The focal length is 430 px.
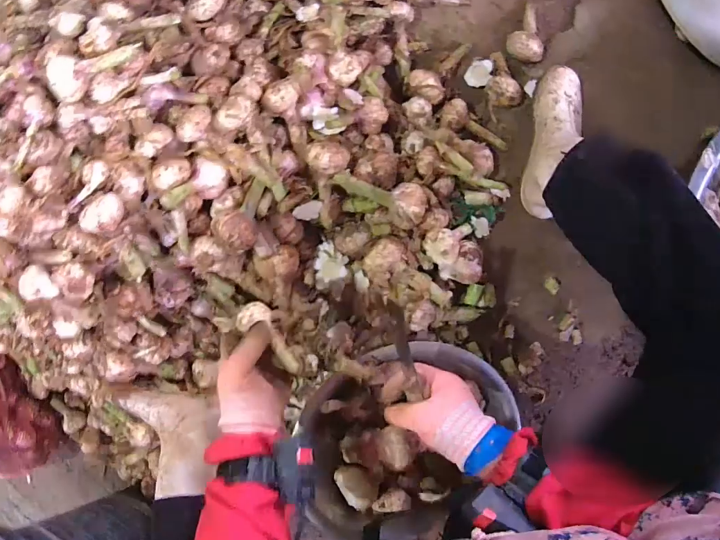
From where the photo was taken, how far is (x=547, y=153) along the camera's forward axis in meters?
0.54

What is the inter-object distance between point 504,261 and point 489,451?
1.145 feet

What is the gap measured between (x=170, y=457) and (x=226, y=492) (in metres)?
0.25

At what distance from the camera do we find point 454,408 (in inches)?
15.72

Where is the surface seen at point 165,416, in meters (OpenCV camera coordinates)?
(-0.297, 0.239, 0.602)

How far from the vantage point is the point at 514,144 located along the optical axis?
64.7cm

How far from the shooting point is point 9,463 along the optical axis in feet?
2.08

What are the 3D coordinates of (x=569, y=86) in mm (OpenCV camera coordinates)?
(332, -266, 559)

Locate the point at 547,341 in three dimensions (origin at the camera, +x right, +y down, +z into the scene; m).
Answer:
(0.301, 0.117, 0.633)

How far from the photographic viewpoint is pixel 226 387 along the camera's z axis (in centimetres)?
43.0

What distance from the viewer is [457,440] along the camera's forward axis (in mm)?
377

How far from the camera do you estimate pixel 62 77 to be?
375 millimetres

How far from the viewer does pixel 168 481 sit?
53.1 centimetres

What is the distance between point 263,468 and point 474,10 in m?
0.76

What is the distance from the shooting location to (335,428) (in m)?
0.60

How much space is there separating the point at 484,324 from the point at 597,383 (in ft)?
0.78

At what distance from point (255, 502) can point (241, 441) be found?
0.07 meters
